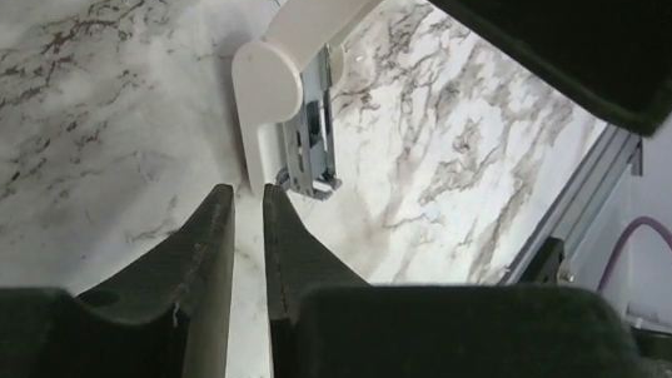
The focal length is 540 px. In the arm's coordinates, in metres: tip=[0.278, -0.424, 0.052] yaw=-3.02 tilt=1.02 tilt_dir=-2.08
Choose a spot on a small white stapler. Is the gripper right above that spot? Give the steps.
Small white stapler: pixel (290, 63)
Going straight down, the gripper lands at: (174, 178)
Gap right in the image ~ 0.015 m
Gap up in the image ~ 0.037 m
Image right, in the arm's axes = (cos(yaw), sin(yaw)) = (cos(-3.02), sin(-3.02)) = (-0.993, -0.121)
Image up, in the arm's axes = (-sin(yaw), cos(yaw)) = (0.121, -0.993)
Move = gap right * image right + gap up * image up = 0.015 * (-0.993, -0.121) + 0.037 * (0.121, -0.993) = (-0.010, -0.039) m
Target = tip + move = (0.278, -0.424) + (-0.010, -0.039) = (0.268, -0.463) m
Distance to move = sqrt((-0.010)**2 + (-0.039)**2) = 0.040 m
Lined up (within 0.02 m)? 0.040 >= 0.02, so no
